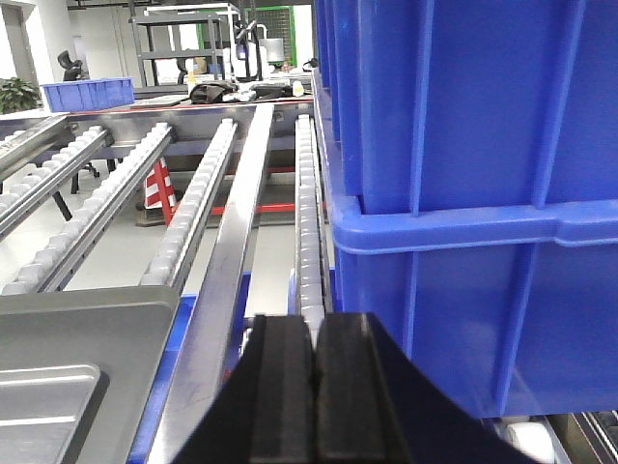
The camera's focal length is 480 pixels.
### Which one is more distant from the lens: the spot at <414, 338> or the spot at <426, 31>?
The spot at <414, 338>, I'd say.

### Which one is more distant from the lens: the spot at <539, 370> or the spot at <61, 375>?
The spot at <61, 375>, I'd say.

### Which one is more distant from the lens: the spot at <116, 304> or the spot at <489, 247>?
The spot at <116, 304>, I'd say.

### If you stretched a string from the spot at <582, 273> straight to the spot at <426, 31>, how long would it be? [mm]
My estimate is 170 mm.

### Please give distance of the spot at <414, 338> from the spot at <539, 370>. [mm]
roughly 90 mm

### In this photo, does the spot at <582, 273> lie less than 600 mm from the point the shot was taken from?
Yes.

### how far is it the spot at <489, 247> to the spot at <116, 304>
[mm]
Around 350 mm.

